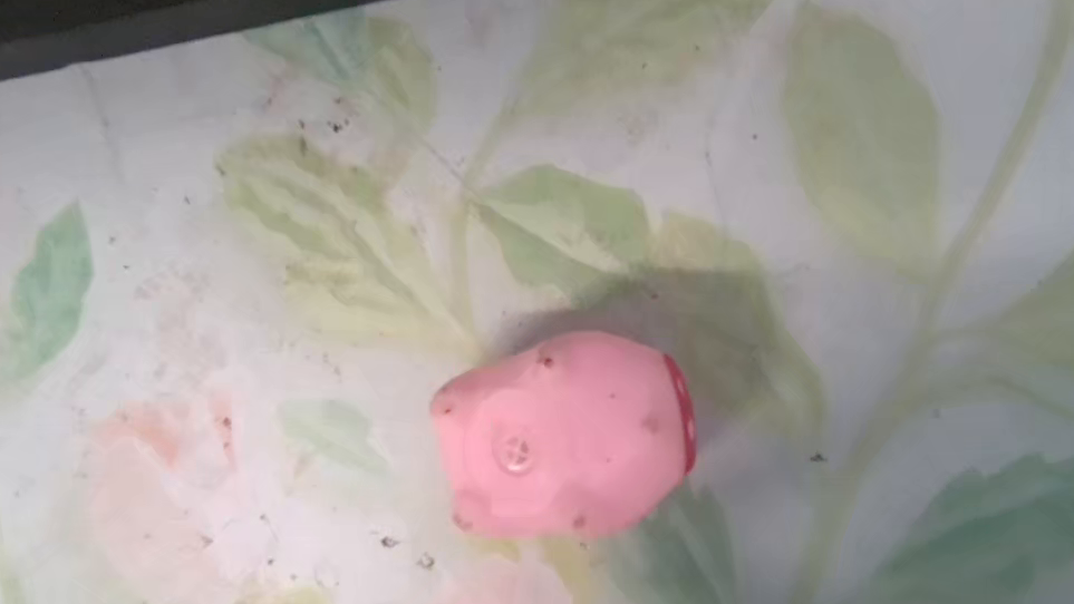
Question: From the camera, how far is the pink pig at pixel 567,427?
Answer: 11.6 cm.

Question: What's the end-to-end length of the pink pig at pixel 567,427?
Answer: 4.1 cm.

